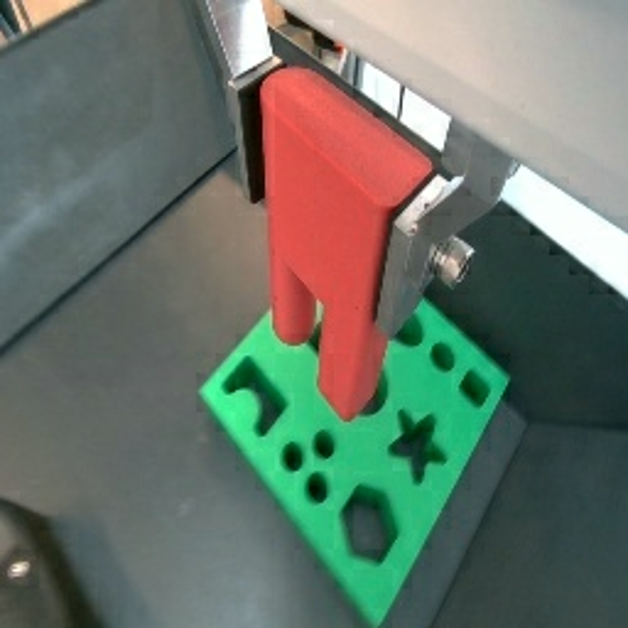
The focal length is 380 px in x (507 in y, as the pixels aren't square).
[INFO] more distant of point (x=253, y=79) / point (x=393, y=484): Point (x=393, y=484).
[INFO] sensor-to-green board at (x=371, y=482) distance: 357 mm.
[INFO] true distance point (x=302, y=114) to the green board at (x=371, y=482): 294 mm.
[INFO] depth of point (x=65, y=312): 476 mm.
